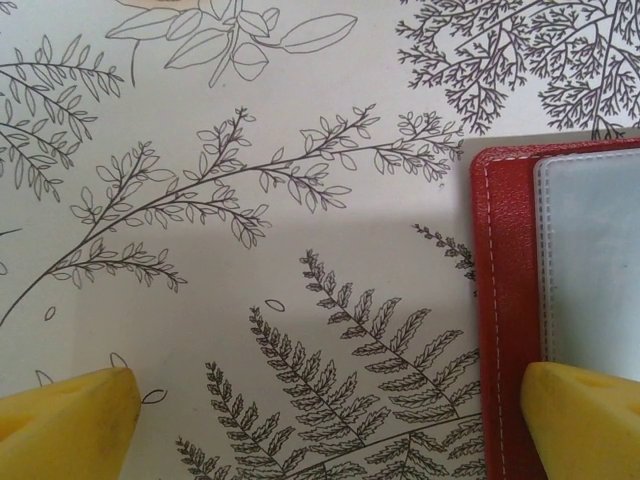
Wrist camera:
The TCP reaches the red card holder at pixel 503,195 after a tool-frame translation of 4.2cm to the right, 4.1cm up and 2.1cm forward.
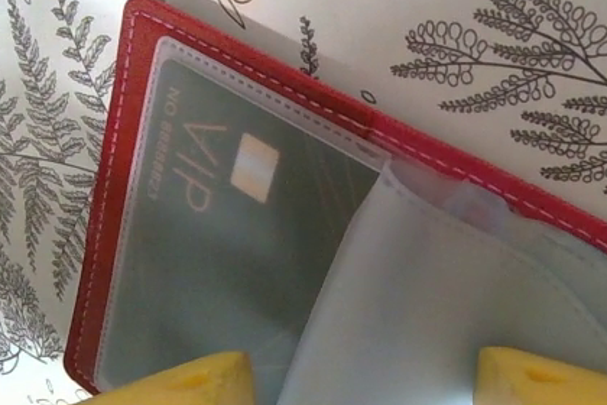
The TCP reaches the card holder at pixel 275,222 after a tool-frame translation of 1.6cm to the left, 1.7cm up and 2.1cm forward.
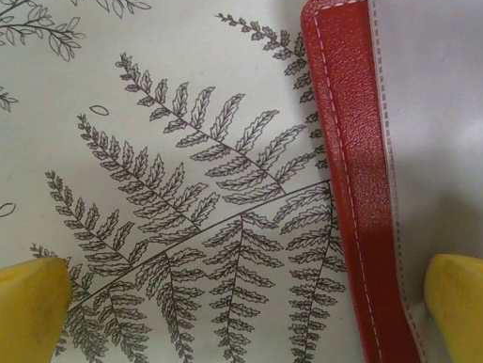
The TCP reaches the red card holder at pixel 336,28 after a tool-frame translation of 2.0cm to the right, 5.7cm up and 2.0cm forward.
